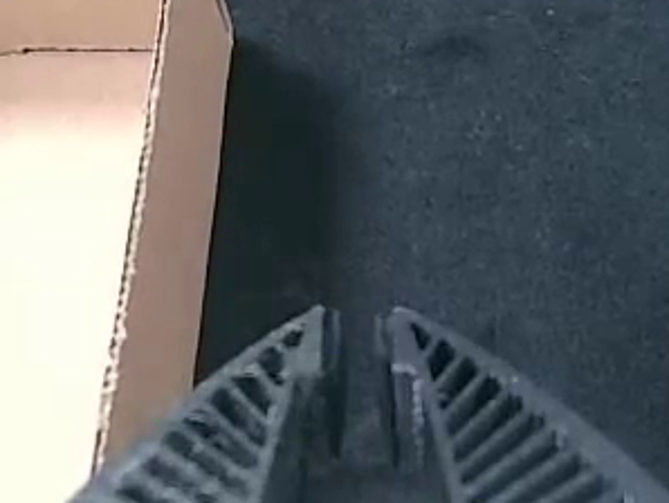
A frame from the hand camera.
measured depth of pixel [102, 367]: 8.6 inches.
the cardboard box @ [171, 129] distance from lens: 7.7 inches.
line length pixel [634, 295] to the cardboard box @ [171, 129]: 3.9 inches.
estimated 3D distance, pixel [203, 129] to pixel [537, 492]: 5.4 inches.
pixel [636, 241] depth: 8.3 inches.
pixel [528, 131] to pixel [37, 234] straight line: 4.4 inches.
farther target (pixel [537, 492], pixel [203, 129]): Pixel [203, 129].
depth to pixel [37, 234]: 9.1 inches.
